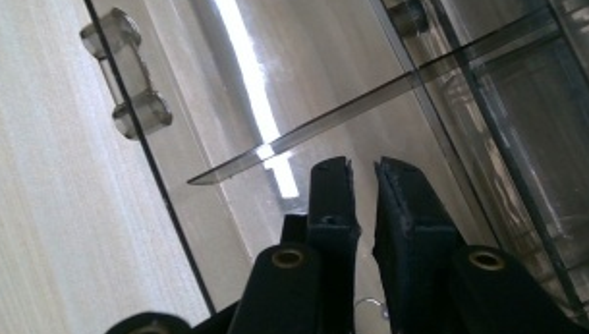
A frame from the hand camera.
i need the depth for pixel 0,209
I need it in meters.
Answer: 0.167 meters or so.
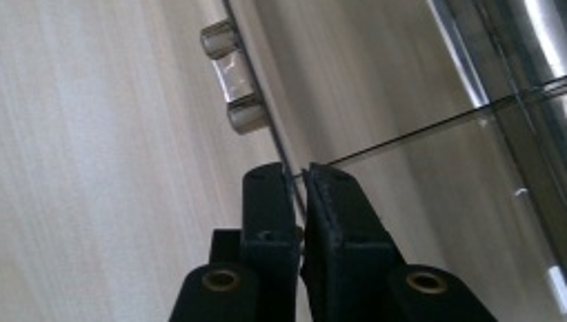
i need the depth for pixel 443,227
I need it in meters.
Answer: 0.183 meters or so.
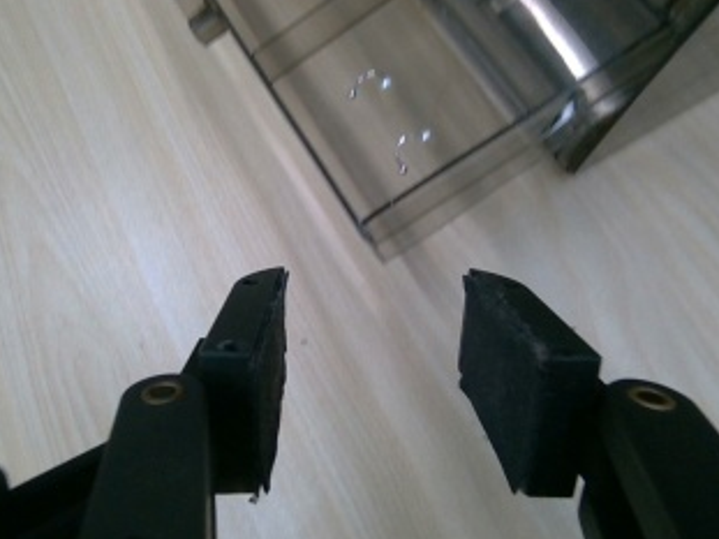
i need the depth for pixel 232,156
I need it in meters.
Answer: 0.204 meters or so.
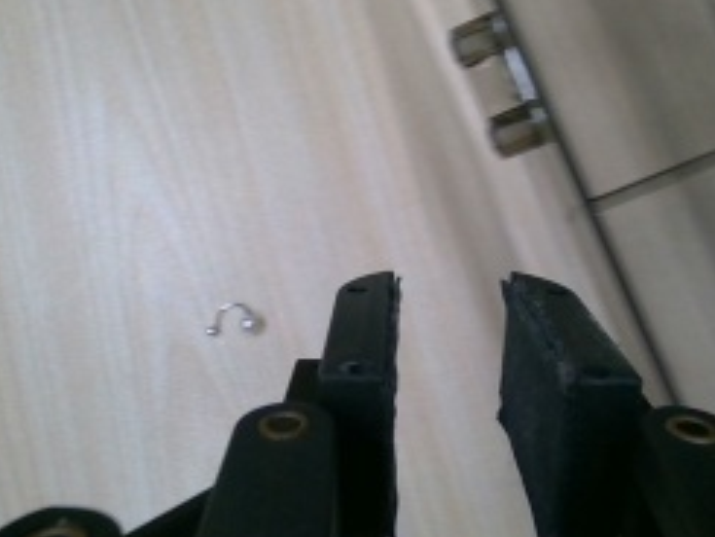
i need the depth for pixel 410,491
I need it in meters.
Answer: 0.180 meters or so.
